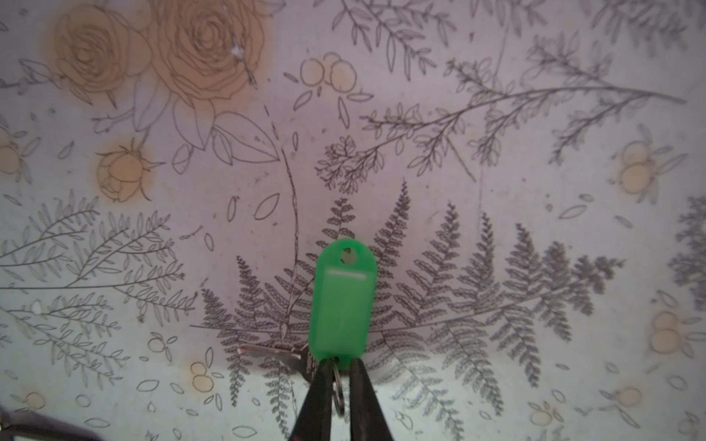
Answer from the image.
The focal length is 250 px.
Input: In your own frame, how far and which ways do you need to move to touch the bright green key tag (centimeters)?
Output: right by 0.2 cm, up by 4.2 cm, forward by 0.7 cm
